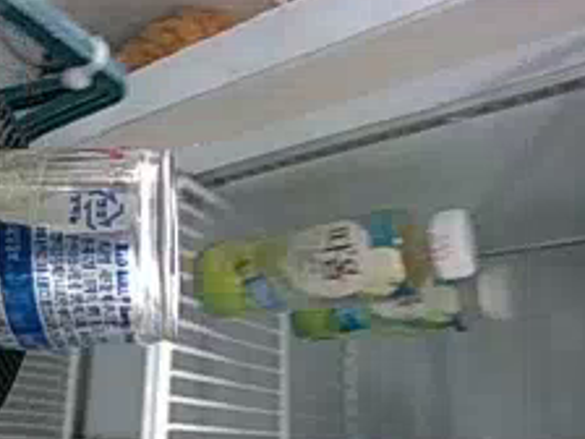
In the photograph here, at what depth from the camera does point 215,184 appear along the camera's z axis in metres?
0.427

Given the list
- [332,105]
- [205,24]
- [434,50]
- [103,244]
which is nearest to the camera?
[103,244]

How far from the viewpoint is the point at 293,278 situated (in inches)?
14.15

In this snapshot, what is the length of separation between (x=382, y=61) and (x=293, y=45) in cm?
4.6

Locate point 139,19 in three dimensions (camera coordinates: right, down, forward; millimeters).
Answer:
(-319, -414, 1162)

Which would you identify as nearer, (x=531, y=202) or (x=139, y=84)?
(x=139, y=84)

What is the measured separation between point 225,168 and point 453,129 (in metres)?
0.151

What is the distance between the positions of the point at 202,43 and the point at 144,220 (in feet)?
0.736

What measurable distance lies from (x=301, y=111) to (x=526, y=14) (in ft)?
0.405

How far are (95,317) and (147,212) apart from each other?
29 millimetres

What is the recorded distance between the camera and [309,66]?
30.6 cm

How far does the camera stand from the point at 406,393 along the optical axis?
61.5 centimetres

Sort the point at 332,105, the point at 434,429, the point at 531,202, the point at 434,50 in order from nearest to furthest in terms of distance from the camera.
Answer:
1. the point at 434,50
2. the point at 332,105
3. the point at 531,202
4. the point at 434,429

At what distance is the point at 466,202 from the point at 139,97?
0.272 meters

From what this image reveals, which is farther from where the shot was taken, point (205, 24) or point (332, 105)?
point (205, 24)

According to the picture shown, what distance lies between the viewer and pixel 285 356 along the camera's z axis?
49.6 centimetres

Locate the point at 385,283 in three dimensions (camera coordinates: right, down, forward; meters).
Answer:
(0.053, 0.038, 0.342)

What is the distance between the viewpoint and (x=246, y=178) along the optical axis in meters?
0.421

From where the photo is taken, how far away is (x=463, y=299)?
45.9 cm

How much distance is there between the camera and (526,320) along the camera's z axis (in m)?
0.585

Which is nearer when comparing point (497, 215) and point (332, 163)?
point (332, 163)

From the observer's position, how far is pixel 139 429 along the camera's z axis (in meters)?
0.769

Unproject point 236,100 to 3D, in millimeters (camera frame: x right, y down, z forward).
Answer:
(-34, -69, 332)
